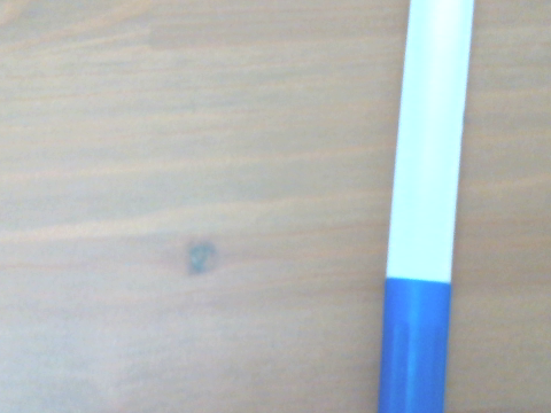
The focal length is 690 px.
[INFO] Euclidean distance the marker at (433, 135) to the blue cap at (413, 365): 0.054 meters.
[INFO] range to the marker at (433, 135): 0.168 meters.
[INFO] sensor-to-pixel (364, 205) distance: 0.178 meters.
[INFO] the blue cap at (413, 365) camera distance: 0.162 meters.
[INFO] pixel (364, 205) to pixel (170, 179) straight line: 0.050 meters.
